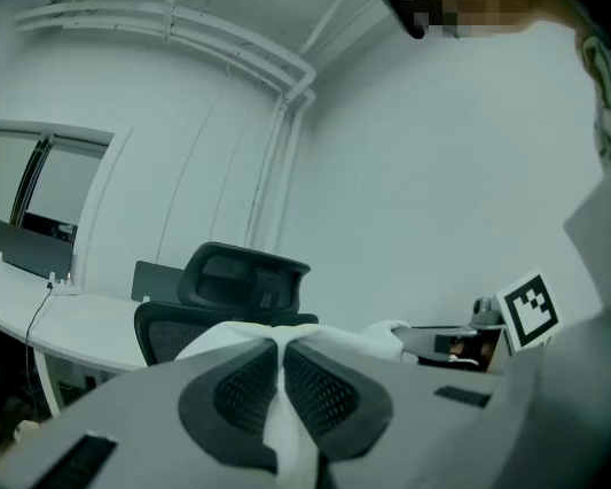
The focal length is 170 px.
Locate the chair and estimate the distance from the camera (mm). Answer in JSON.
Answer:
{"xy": [241, 284], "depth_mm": 382}

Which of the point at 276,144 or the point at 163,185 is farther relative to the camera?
the point at 276,144

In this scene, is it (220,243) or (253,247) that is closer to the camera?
(220,243)

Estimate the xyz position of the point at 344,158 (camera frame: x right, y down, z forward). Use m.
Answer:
(0.305, -0.646, 1.253)

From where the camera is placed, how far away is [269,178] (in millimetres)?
1346

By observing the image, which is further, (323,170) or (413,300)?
(323,170)

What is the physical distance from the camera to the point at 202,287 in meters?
0.34

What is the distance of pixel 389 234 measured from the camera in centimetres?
87.1

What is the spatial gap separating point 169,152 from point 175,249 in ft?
2.21

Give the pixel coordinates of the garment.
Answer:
(288, 443)

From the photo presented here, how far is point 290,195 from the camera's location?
1.46 meters

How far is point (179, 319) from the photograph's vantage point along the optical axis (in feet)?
0.93

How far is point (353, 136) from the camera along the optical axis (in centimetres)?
122.0

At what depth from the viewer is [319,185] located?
4.639ft

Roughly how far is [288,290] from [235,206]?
91.1 centimetres

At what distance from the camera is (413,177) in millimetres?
821

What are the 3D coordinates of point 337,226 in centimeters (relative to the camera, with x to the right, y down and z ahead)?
(21.4, -11.9, 115.8)

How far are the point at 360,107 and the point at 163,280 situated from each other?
1.88 meters

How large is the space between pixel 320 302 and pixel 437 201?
2.835 feet
